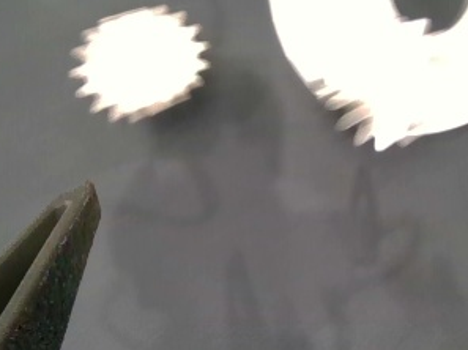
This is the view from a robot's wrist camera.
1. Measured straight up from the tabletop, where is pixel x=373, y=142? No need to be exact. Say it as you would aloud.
zero centimetres
